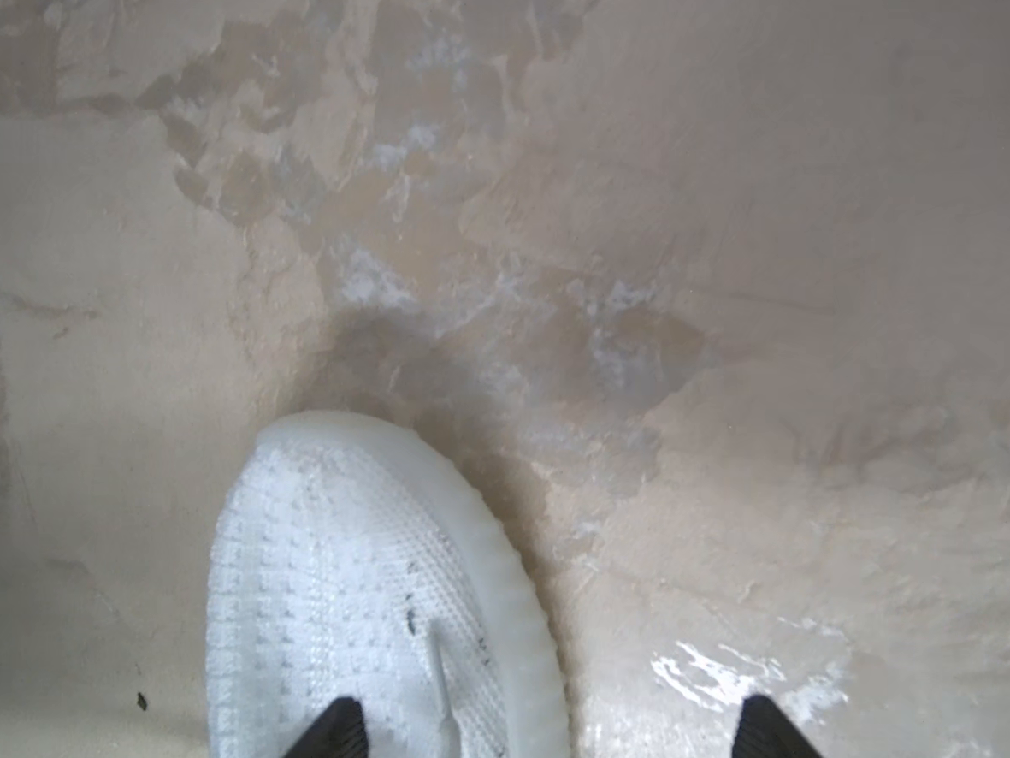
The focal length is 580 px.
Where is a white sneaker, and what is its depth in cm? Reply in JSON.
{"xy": [374, 599], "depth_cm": 13.6}
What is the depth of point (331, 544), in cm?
13.7
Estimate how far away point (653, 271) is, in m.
0.142
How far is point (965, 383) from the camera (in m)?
0.129
